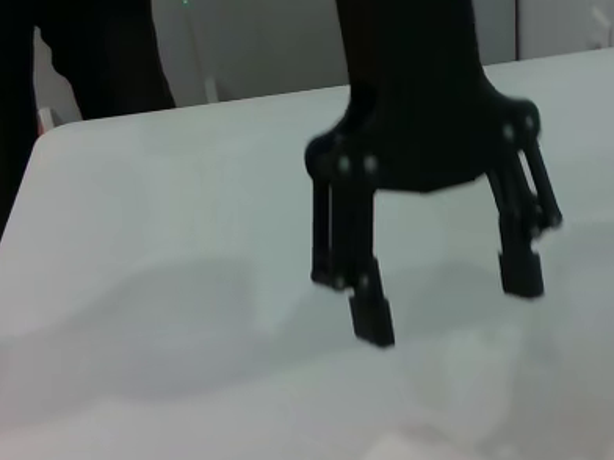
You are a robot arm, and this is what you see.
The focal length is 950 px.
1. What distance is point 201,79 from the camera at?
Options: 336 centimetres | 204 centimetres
204 centimetres
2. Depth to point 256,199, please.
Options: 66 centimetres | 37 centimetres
66 centimetres
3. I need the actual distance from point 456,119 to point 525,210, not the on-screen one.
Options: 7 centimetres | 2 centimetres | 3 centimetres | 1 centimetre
7 centimetres
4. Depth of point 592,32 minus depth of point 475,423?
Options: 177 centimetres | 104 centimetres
104 centimetres
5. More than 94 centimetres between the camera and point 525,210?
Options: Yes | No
No
